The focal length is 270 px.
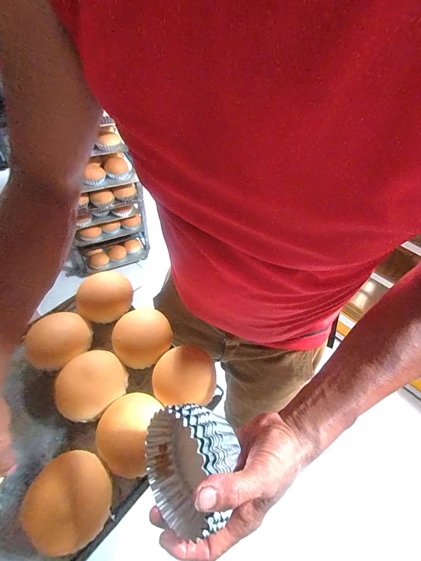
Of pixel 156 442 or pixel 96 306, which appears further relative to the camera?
pixel 96 306

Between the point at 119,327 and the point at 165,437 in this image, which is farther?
the point at 119,327

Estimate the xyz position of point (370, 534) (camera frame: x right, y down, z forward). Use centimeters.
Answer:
(61.1, 97.0, 102.4)

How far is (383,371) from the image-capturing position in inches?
10.26

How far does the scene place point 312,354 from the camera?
0.453 m

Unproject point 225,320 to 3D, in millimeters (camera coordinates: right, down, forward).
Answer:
(20, 55, 363)

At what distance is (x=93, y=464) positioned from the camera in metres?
0.327

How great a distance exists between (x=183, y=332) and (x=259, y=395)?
0.208m

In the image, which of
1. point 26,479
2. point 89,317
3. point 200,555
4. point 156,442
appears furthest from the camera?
point 89,317

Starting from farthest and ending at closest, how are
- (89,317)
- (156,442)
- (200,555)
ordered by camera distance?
1. (89,317)
2. (156,442)
3. (200,555)

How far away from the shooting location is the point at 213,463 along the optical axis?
0.218 m

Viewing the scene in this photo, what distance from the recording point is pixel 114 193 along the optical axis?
3.679 feet

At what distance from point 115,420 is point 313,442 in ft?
0.792

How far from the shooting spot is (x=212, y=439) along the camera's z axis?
23.1cm

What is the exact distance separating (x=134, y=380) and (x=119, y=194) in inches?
36.27

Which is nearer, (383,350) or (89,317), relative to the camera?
(383,350)

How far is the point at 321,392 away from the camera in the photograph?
0.275 meters

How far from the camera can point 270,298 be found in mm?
291

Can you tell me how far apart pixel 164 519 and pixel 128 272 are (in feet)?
4.361

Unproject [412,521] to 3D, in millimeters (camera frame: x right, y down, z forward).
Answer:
(784, 935, 1040)

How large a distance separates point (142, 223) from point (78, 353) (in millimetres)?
1031

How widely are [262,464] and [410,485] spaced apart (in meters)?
1.433

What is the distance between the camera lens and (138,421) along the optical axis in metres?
0.354
